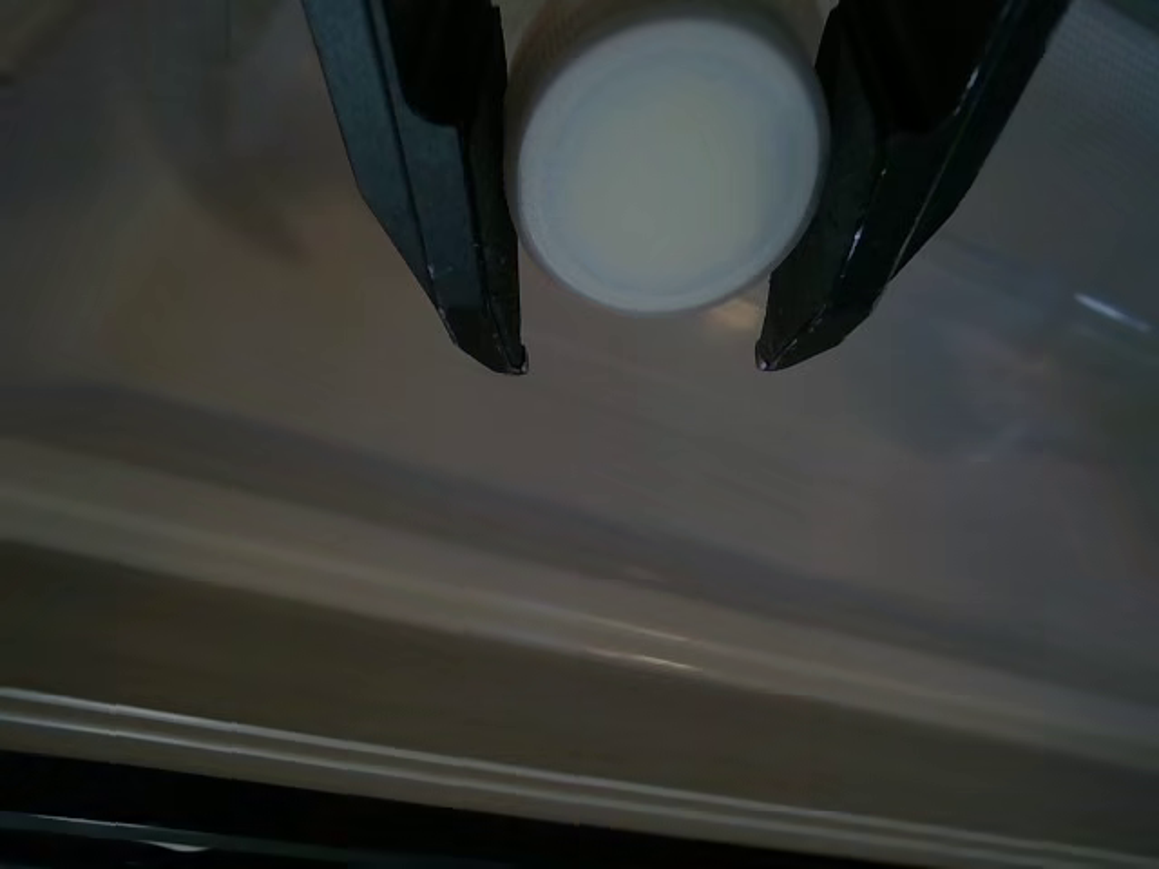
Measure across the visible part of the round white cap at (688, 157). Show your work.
Real span ≈ 3.3 cm
Opposite edges: (507, 157), (828, 157)
Apparent span = 828 - 507 = 321 px
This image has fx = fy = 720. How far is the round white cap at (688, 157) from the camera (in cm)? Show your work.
Depth = focal length × real span / apparent span = 720 × 3.3 / 321 = 7.4 cm
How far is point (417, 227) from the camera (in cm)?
7.4
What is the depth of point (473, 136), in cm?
6.8
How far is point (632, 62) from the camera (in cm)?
6.9
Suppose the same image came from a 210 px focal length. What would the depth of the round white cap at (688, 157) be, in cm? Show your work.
Depth = focal length × real span / apparent span = 210 × 3.3 / 321 = 2.2 cm
